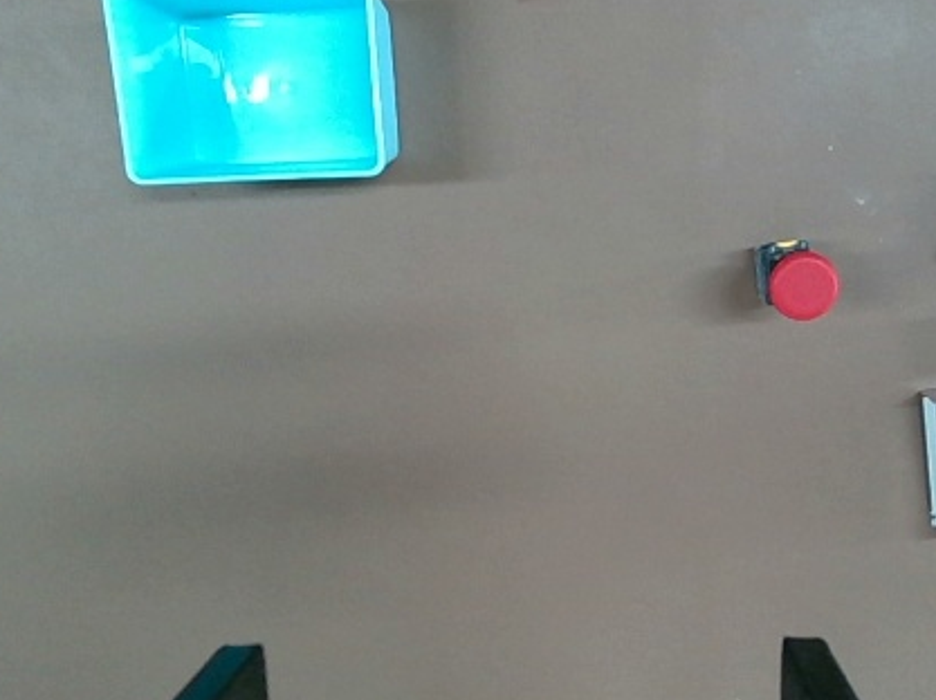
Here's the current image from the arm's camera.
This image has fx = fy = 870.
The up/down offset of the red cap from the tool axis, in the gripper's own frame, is 2.3 inches up.
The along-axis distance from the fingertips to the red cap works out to 12.9 inches.
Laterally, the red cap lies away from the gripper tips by 5.2 inches right.
